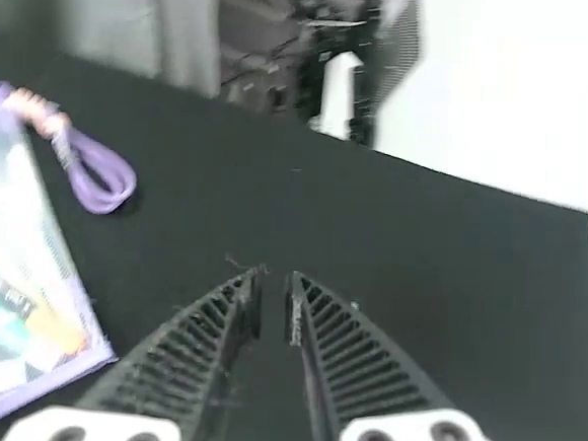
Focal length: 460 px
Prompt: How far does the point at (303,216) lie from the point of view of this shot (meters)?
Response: About 0.413 meters.

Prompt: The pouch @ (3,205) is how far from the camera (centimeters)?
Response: The pouch @ (3,205) sits about 34.2 centimeters away.

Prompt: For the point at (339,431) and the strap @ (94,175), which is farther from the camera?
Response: The strap @ (94,175), it's more distant.

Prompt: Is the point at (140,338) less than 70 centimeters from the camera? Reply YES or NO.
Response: YES

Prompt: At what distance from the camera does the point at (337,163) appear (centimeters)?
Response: It's roughly 44.7 centimeters from the lens.

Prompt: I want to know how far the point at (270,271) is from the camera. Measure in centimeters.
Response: About 38.4 centimeters.

